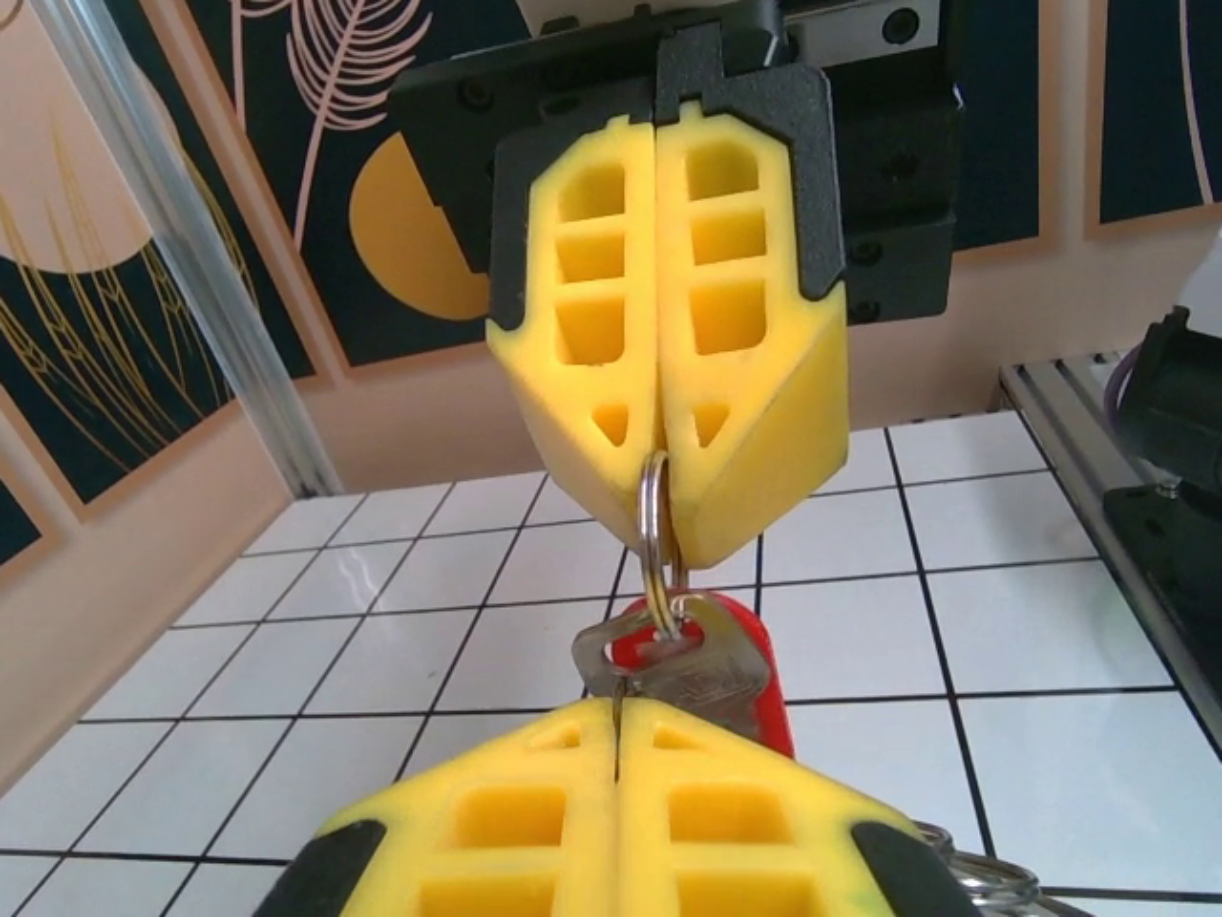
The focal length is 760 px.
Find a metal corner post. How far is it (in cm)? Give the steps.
Pixel: (197, 253)
Edges: (165, 258), (217, 231)
Size in pixels = √((217 - 165)² + (258 - 231)²) = 59 px
Actual size ≈ 5.7 cm
Distance from the camera = focal length × actual size / size in pixels = 760 × 5.7 / 59 = 73.4 cm
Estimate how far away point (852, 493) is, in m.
0.554
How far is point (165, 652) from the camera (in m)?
0.606
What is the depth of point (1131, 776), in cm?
32.1
